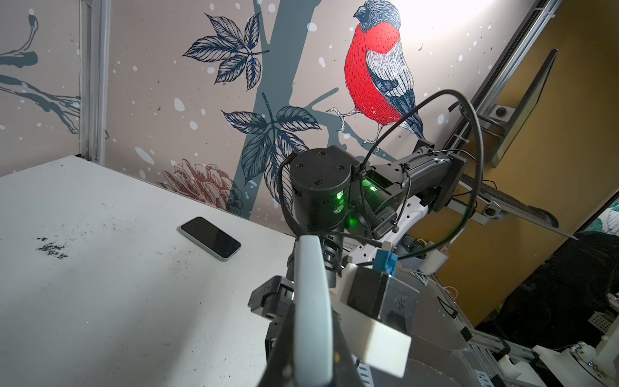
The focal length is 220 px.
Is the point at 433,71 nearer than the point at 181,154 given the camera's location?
Yes

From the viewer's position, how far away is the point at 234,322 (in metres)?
0.42

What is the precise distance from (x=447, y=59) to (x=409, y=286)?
0.67 m

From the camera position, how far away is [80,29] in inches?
20.90

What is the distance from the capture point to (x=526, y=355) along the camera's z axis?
2.267 feet

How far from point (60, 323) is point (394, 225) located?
0.50 meters

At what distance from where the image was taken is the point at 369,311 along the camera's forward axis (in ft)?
0.40

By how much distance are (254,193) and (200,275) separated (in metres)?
0.31

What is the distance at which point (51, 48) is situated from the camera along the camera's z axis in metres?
0.49

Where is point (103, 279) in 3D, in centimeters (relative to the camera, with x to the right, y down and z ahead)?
(-36.9, 15.2, 39.0)

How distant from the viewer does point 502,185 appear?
2.570ft

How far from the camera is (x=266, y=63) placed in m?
0.57

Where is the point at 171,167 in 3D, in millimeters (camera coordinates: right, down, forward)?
(-440, -63, 699)

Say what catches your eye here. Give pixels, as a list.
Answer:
- pale phone case [311,294]

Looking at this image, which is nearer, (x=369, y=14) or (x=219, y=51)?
(x=369, y=14)

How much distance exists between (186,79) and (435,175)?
0.65 m

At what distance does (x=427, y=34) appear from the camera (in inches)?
21.86

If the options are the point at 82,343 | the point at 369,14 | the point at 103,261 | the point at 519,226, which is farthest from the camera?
the point at 519,226
